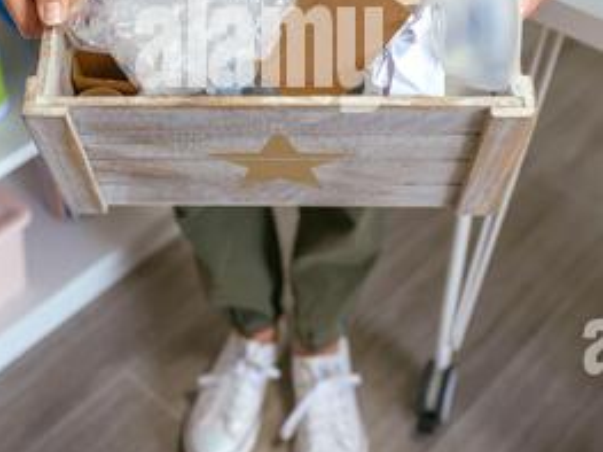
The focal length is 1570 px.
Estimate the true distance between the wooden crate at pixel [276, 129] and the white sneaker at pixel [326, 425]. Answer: approximately 0.84 m
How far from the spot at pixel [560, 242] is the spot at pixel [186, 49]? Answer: approximately 1.18 m
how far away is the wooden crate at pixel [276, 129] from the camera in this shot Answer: approximately 1.18 m
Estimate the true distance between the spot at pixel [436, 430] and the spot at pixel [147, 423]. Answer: approximately 0.37 m
